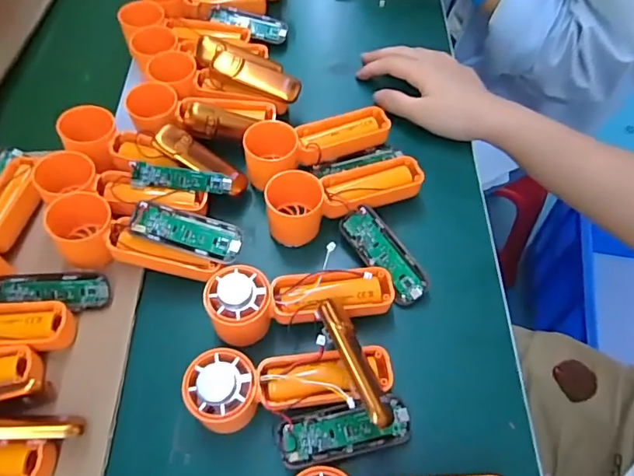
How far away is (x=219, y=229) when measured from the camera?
0.36 m

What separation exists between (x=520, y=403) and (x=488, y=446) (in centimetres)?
4.1

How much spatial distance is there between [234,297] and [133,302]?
0.10m

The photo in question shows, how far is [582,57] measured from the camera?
0.51 m

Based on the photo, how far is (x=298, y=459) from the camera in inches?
11.65

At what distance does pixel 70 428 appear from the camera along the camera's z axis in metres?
0.29

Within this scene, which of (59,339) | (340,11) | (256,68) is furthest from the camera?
(340,11)

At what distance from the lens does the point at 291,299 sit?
33.7cm

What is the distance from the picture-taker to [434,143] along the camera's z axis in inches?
17.10

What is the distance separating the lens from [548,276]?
95.6 cm

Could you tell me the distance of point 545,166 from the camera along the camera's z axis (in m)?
0.41

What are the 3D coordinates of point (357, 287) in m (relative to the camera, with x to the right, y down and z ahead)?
(0.029, 0.035, 0.344)

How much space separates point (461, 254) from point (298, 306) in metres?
0.15

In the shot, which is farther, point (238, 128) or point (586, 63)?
point (586, 63)

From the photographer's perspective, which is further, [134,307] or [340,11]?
[340,11]

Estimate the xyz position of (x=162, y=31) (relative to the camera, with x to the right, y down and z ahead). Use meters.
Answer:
(-0.151, -0.201, 0.472)

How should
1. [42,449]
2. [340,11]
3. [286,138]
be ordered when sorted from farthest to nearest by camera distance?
1. [340,11]
2. [286,138]
3. [42,449]

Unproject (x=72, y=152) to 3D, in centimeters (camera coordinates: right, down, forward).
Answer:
(-19.4, -6.8, 38.4)

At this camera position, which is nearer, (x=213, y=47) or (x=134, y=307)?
(x=134, y=307)

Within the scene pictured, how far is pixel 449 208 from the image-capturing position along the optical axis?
1.363 feet

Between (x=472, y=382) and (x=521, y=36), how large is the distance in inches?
15.50

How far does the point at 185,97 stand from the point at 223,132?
49 millimetres

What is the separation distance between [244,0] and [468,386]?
446mm
